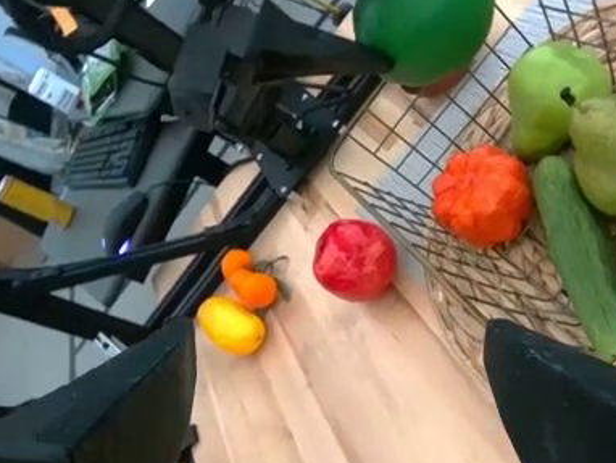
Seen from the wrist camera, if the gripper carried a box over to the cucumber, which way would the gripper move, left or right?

right

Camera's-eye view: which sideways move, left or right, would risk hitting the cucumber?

right

